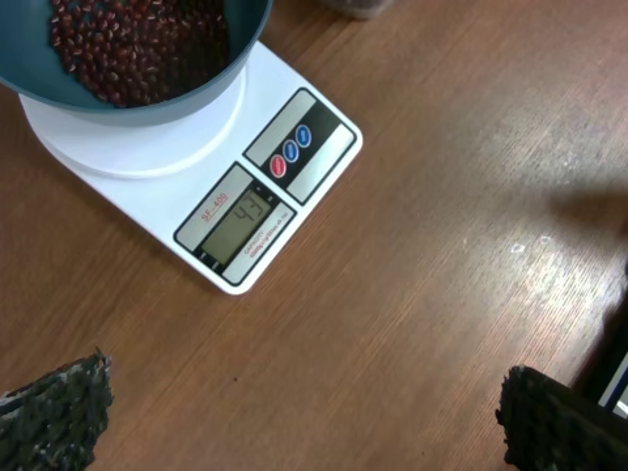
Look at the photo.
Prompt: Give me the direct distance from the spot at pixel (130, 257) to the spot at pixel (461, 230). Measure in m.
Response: 0.248 m.

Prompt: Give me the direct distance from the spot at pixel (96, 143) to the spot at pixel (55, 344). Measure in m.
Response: 0.137 m.

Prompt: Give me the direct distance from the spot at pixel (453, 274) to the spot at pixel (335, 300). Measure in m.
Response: 0.096 m.

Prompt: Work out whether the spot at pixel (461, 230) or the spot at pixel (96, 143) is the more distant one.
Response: The spot at pixel (461, 230).

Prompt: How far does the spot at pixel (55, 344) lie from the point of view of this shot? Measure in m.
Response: 0.282 m.

